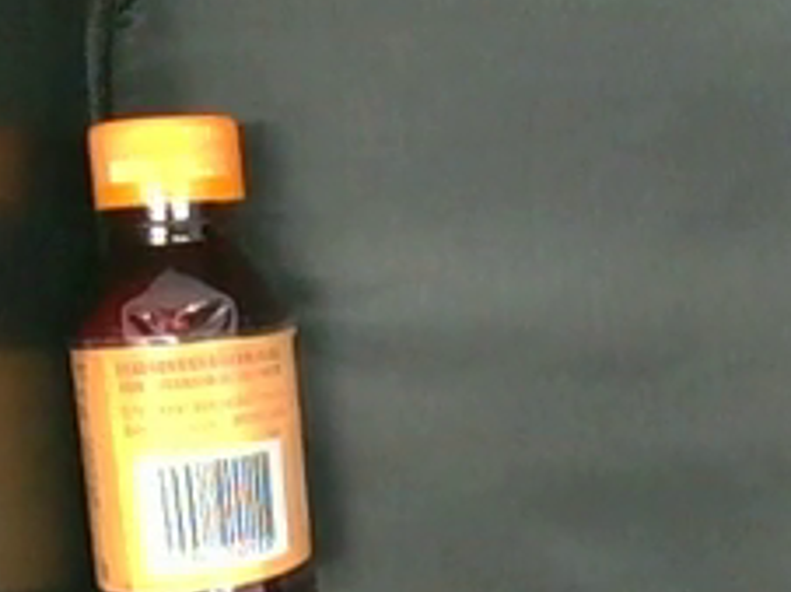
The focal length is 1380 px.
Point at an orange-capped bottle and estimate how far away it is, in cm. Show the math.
Position in the image: (187, 394)
Edge pixels: (78, 392), (294, 371)
Apparent size = √((294 - 78)² + (392 - 371)²) = 217 px
Real size ≈ 4.1 cm
Distance from the camera = focal length · real size / apparent size = 1380 · 4.1 / 217 = 26.1 cm
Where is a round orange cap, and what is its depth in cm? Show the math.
Position in the image: (148, 162)
Edge pixels: (94, 166), (240, 155)
Apparent size = √((240 - 94)² + (166 - 155)²) = 146 px
Real size ≈ 2.8 cm
Distance from the camera = focal length · real size / apparent size = 1380 · 2.8 / 146 = 26.5 cm
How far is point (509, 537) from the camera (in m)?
0.300
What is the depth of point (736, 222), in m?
0.281
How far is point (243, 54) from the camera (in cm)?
28.3
